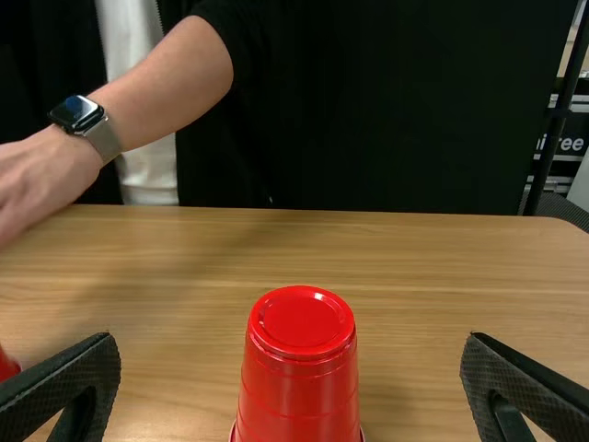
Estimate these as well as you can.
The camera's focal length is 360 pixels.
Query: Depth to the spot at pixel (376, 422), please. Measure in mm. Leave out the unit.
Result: 274
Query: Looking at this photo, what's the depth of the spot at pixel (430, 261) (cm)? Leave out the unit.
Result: 48.4
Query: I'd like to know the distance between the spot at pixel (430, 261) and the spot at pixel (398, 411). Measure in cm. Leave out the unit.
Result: 24.8
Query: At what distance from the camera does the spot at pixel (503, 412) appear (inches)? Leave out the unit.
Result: 3.1
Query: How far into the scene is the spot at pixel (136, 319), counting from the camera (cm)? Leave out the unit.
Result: 37.4
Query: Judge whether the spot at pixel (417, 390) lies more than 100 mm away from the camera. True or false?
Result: true
